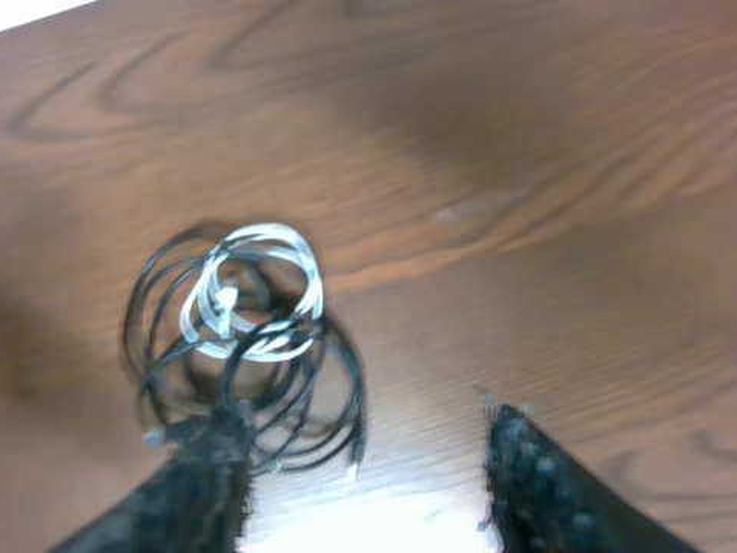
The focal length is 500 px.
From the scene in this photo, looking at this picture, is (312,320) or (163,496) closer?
(163,496)

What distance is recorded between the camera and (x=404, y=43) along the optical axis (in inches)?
17.77

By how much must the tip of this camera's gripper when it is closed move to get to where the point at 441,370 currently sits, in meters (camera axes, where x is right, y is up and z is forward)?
(0.062, -0.043, 0.315)

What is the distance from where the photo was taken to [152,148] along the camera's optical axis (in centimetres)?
44.8

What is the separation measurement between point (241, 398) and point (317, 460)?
0.080 meters

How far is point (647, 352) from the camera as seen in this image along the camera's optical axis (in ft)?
1.328

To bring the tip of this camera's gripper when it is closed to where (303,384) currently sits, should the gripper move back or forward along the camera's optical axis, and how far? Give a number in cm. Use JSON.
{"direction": "forward", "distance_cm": 31.8}

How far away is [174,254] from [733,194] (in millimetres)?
479

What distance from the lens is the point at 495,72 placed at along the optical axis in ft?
1.456

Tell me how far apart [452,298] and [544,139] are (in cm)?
16.1

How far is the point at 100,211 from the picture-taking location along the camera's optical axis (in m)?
0.442

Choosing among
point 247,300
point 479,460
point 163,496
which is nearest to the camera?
point 163,496

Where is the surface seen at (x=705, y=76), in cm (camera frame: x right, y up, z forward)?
(29.3, 17.4, 43.5)

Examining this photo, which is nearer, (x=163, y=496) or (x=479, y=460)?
(x=163, y=496)

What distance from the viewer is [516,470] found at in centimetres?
7.6

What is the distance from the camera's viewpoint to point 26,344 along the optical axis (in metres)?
0.428

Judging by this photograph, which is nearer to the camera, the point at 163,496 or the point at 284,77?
the point at 163,496

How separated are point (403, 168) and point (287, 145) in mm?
105

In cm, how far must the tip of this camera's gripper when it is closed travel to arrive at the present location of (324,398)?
32.5

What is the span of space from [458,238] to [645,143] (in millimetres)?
181

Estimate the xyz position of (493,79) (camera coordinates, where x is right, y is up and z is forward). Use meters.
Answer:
(0.111, 0.175, 0.443)

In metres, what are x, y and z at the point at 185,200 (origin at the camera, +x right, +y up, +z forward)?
(-0.164, 0.068, 0.440)

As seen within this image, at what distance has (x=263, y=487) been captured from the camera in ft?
1.322

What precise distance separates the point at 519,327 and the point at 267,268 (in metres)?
0.217

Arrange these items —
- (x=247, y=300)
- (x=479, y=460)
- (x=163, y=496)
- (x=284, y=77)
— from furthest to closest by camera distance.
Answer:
1. (x=284, y=77)
2. (x=247, y=300)
3. (x=479, y=460)
4. (x=163, y=496)

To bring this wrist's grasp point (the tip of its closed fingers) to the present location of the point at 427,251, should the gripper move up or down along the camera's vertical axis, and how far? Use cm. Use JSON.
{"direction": "up", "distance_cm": 5.6}

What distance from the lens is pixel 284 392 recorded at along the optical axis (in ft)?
1.352
